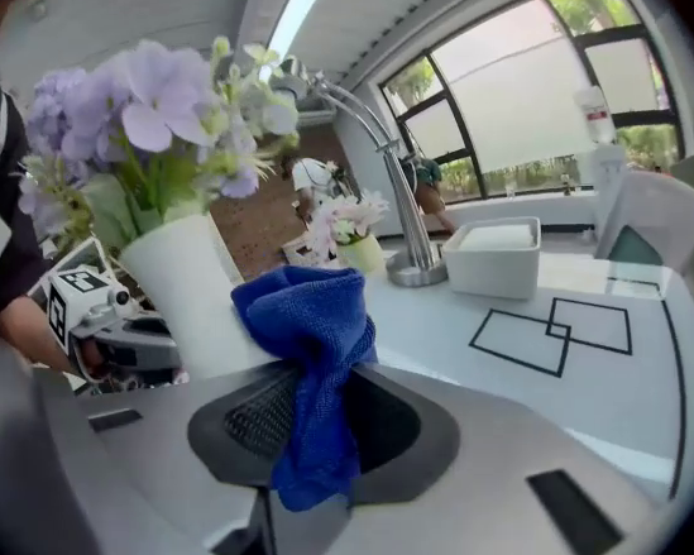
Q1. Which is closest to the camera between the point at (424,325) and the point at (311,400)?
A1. point at (311,400)

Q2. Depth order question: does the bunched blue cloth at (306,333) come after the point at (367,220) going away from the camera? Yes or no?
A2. No.

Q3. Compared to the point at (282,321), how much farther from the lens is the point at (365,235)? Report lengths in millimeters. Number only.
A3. 368

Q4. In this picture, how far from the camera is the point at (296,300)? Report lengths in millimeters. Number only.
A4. 89

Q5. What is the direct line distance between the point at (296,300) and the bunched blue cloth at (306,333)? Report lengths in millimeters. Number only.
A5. 17

